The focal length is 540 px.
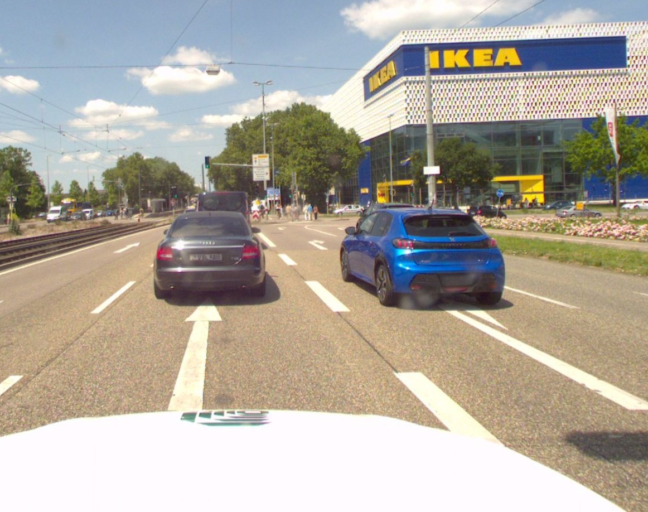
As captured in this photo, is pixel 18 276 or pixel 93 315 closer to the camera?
pixel 93 315

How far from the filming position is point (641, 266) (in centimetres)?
1278

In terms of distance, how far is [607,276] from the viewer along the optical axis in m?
12.2

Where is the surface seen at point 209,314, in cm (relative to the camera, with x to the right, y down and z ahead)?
(-164, 81, 744)

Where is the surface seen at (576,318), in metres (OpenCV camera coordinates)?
(3.07, 0.74, 7.79)

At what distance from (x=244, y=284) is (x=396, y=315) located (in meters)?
2.23

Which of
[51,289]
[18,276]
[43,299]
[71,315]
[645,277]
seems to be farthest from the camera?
[645,277]

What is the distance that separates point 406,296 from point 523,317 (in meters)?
1.49

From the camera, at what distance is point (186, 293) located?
28.1 feet

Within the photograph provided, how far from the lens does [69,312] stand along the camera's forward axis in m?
7.38

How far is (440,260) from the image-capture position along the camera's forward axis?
7480mm

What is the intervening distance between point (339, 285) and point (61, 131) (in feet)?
97.6

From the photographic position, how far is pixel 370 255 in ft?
29.8

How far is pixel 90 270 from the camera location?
41.0ft

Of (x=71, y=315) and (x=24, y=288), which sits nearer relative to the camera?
(x=71, y=315)

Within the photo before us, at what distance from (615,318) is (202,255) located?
218 inches

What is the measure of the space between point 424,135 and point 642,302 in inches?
1179

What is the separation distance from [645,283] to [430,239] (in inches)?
215

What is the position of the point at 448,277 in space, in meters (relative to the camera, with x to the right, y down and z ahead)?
(1.50, 0.25, 7.54)

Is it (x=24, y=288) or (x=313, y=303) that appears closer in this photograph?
(x=313, y=303)

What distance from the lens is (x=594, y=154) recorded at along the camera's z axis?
8824 cm

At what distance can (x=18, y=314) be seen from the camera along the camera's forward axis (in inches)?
285

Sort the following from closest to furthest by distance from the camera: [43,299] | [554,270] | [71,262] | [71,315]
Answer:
[71,315] < [43,299] < [554,270] < [71,262]
